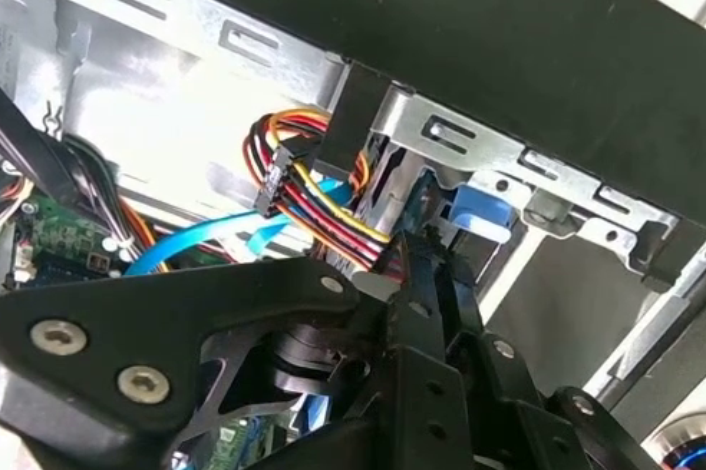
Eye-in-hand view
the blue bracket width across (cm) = 1.1
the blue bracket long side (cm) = 1.7
